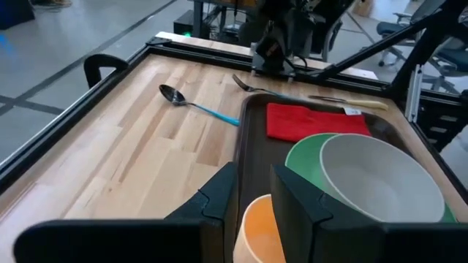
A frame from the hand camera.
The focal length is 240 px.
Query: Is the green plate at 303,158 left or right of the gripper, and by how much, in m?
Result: right by 0.107 m
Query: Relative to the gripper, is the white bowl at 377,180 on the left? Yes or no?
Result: no
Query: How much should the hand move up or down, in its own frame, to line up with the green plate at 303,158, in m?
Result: down by 0.128 m
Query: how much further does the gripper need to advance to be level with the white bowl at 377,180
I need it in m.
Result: around 0.261 m
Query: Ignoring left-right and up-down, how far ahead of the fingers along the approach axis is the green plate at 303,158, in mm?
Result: around 282 mm
